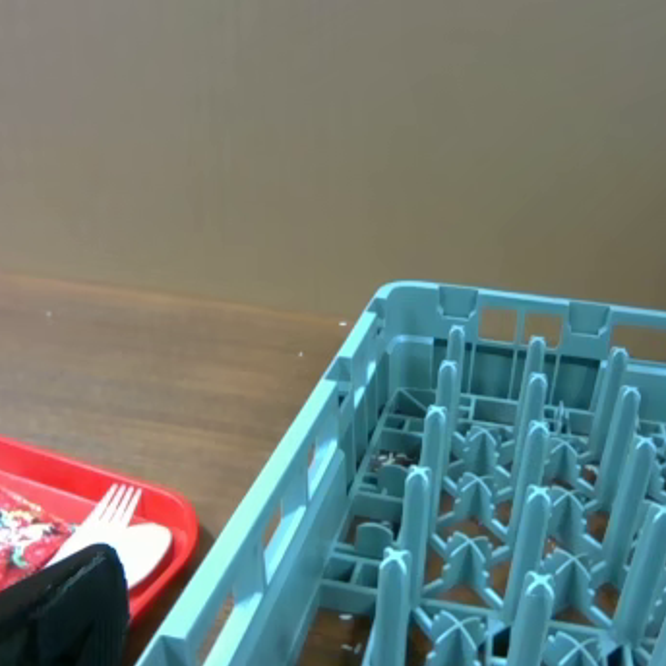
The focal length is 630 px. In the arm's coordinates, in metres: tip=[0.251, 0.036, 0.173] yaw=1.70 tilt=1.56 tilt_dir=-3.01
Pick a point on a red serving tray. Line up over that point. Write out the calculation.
Red serving tray: pixel (59, 483)
Going straight down, the gripper lands: below the image
Gap right in the image ≈ -0.211 m
Gap up in the image ≈ 0.234 m
Image right, in the arm's axes = (cos(yaw), sin(yaw)) = (cos(1.70), sin(1.70)) = (-0.129, 0.992)
Image up, in the arm's axes = (-sin(yaw), cos(yaw)) = (-0.992, -0.129)
Move = gap right × image right + gap up × image up = -0.211 × (-0.129, 0.992) + 0.234 × (-0.992, -0.129) = (-0.205, -0.239) m
Goal = tip + move = (0.251, 0.036) + (-0.205, -0.239) = (0.046, -0.203) m
Distance to move = √((-0.205)² + (-0.239)²) = 0.315 m
Lined up to begin with (within 0.02 m)? 0.315 ≥ 0.02, so no
